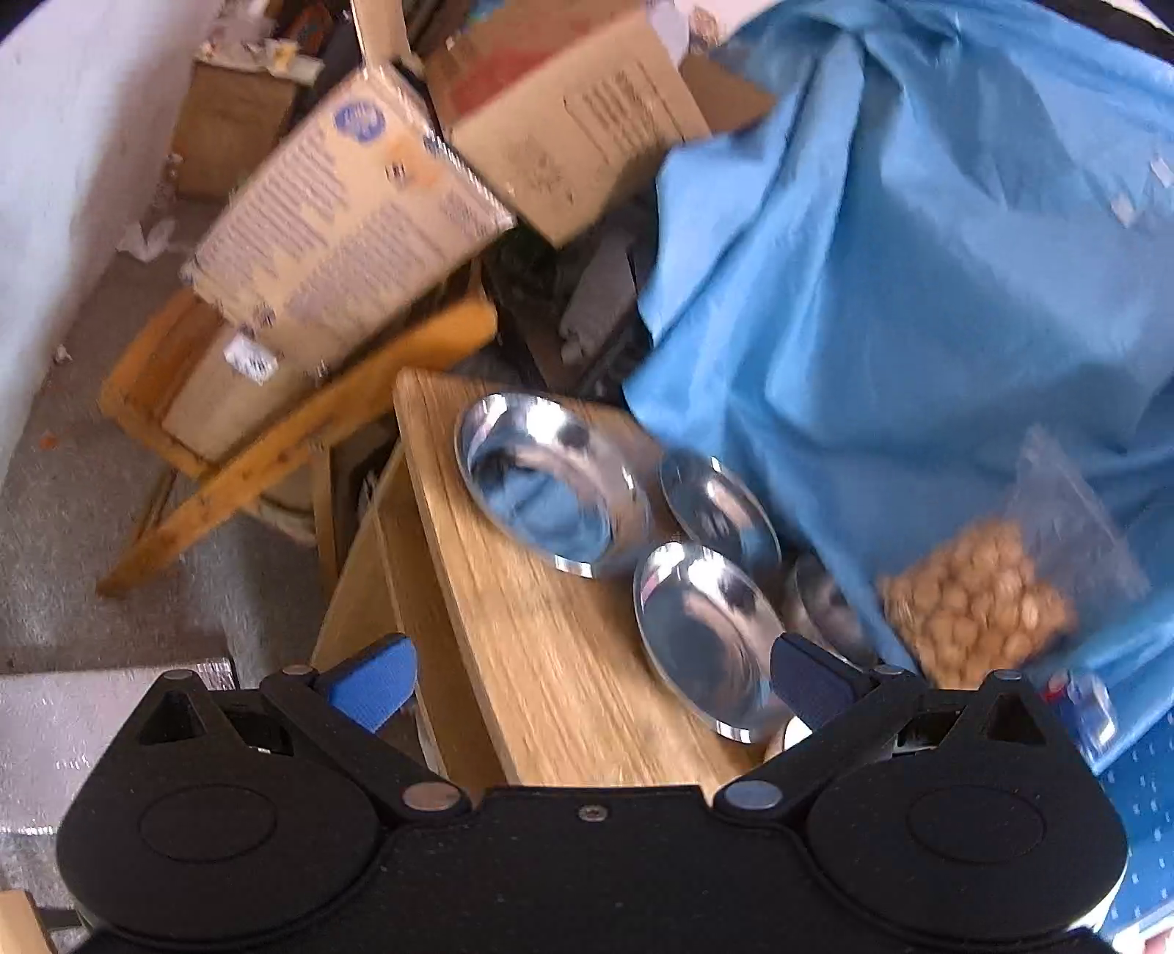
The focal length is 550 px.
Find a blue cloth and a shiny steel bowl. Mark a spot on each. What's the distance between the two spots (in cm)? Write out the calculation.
Blue cloth: pixel (927, 263), depth: about 39.3 cm
Shiny steel bowl: pixel (715, 508), depth: about 56.2 cm
Offset across the image: about 28.3 cm
Depth offset = 56.2 - 39.3 = 16.9 cm
Distance = sqrt(offset across the image^2 + depth offset^2) = sqrt(28.3^2 + 16.9^2) = 33.0 cm
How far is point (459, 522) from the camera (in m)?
0.364
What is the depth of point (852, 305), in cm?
49.1
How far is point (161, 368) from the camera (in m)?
0.575
